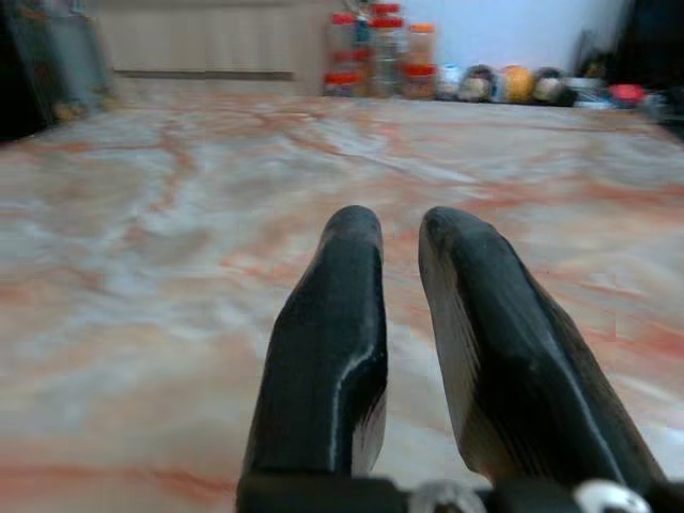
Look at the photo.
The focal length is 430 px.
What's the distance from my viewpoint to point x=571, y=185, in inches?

About 17.2 in from the camera.

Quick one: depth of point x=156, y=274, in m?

Estimated at 0.309 m.

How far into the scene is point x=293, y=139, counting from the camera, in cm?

Roughly 59.0 cm from the viewpoint.

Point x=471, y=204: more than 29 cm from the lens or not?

yes

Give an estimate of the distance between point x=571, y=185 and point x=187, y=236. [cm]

37.5 cm

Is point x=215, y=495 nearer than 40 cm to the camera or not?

yes

